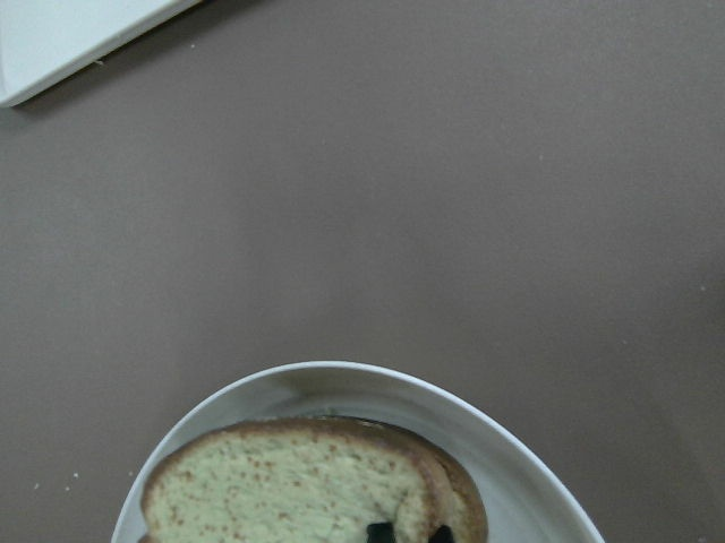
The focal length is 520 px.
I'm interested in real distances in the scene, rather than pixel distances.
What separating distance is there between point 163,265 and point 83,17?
163mm

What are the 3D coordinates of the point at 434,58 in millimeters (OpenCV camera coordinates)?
(30, -89, 219)

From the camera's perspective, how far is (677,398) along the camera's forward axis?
17.3 centimetres

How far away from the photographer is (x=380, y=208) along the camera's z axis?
0.721 ft

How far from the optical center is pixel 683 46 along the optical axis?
0.186m

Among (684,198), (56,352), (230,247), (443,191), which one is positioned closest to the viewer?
(684,198)

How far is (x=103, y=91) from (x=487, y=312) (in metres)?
0.241

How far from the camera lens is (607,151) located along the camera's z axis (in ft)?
0.625

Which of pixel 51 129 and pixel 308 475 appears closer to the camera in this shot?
pixel 308 475

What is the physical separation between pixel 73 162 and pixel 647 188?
0.931 ft

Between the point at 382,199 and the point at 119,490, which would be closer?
the point at 382,199

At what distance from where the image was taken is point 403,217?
0.215 metres

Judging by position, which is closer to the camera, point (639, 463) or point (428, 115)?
point (639, 463)

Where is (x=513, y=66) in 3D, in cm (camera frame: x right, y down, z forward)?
(5.9, -8.1, 20.7)

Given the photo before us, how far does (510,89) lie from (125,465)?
0.243 m

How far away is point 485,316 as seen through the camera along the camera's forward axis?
199 millimetres

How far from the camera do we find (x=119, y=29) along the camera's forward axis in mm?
274

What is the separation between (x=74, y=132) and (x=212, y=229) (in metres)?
0.115

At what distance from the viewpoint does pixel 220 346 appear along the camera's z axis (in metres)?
0.240

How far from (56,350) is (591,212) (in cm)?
26.9

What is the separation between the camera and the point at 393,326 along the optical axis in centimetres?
21.1

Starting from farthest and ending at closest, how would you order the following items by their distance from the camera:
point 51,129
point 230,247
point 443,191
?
1. point 51,129
2. point 230,247
3. point 443,191

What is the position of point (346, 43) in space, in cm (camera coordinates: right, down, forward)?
(-0.8, -10.2, 23.6)
